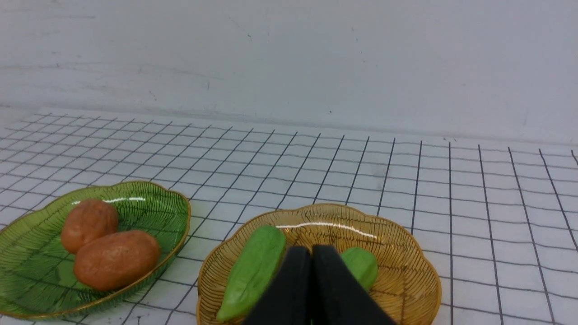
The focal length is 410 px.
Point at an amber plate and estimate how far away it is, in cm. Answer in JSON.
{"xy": [334, 225], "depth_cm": 52.0}
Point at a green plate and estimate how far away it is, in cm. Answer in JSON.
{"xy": [43, 294], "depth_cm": 48.7}
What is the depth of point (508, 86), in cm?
68.0
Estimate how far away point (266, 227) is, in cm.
49.4
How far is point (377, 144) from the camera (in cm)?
75.7
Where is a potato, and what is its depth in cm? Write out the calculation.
Position in the image: (117, 258)
Opposite edges: (107, 235), (127, 285)
Size in the image = √((127 - 107)² + (285 - 235)²) = 54 px
Actual size ≈ 6.2 cm
Depth = focal length · actual size / size in the image = 410 · 6.2 / 54 = 47.1 cm
